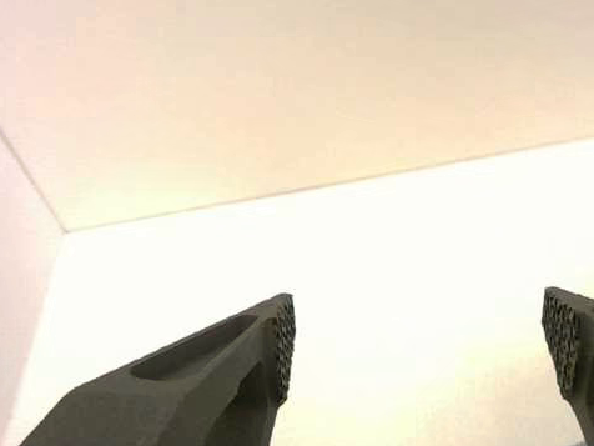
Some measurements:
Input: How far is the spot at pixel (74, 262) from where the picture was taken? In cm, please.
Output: 66.2
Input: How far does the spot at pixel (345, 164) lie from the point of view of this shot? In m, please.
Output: 0.651
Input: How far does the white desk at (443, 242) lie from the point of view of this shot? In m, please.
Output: 0.573
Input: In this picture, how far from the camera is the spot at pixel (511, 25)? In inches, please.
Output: 21.4
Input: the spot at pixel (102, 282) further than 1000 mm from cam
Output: No
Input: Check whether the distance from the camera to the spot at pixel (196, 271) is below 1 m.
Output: Yes
